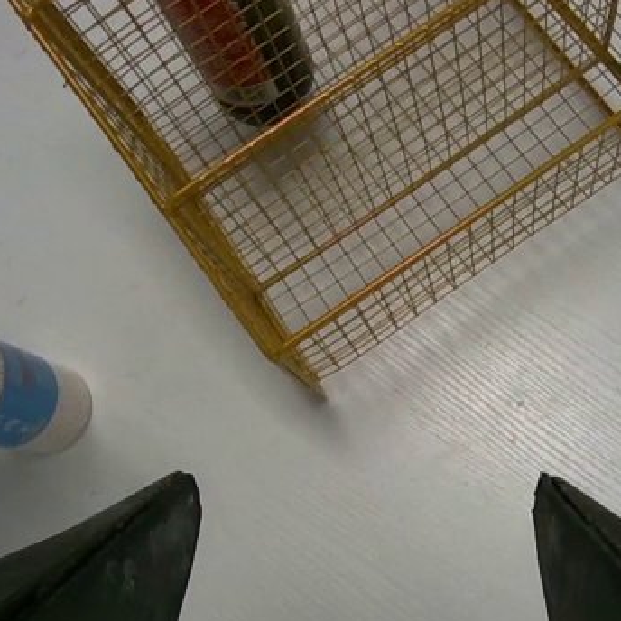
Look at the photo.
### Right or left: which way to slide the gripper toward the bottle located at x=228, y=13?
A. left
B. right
A. left

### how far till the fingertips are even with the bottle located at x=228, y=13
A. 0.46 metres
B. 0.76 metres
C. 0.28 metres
C. 0.28 metres

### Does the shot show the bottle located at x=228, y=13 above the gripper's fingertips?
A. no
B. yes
B. yes

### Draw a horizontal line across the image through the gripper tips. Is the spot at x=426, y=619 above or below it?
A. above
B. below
B. below

